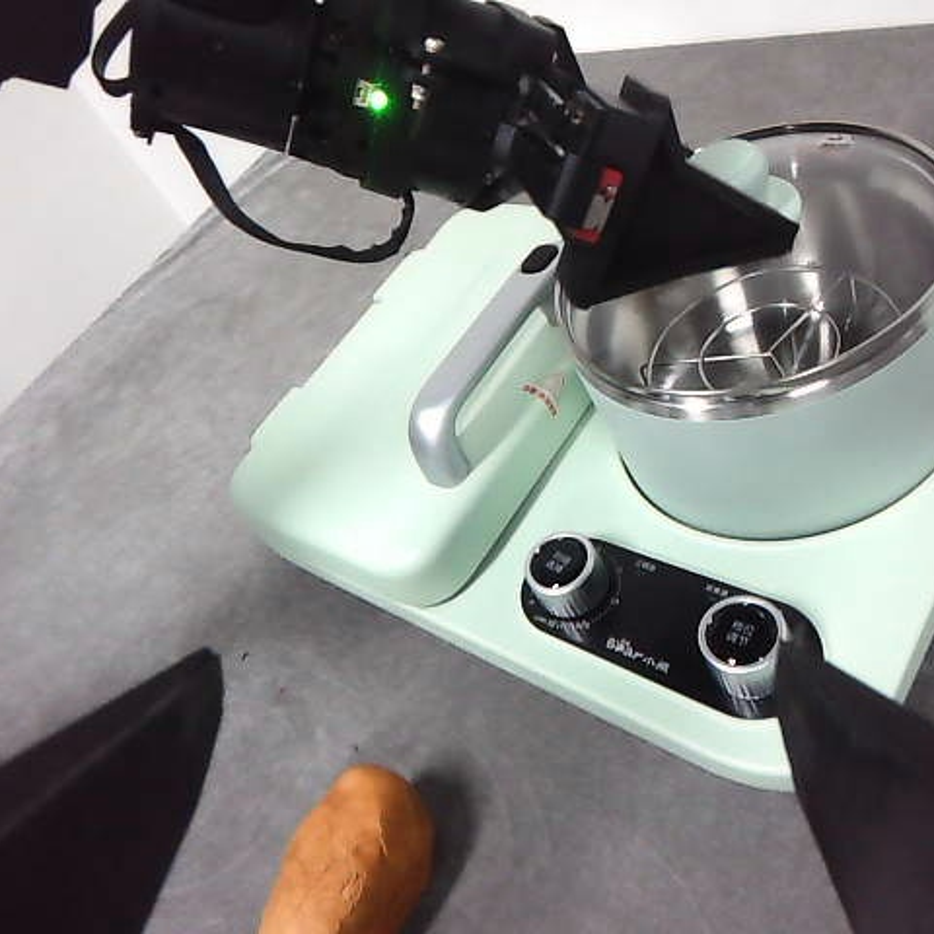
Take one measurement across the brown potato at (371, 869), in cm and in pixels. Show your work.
Physical span ≈ 6.1 cm
Opposite edges: (292, 839), (425, 890)
Apparent span = sqrt((425 - 292)^2 + (890 - 839)^2) = 142 px
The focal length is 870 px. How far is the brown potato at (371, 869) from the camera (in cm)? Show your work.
Distance from the camera = focal length * physical span / apparent span = 870 * 6.1 / 142 = 37.4 cm
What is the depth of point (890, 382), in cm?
30.6
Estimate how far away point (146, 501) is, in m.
0.67
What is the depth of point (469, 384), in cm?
40.4
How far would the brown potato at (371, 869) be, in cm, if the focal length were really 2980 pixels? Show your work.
Distance from the camera = focal length * physical span / apparent span = 2980 * 6.1 / 142 = 128.0 cm
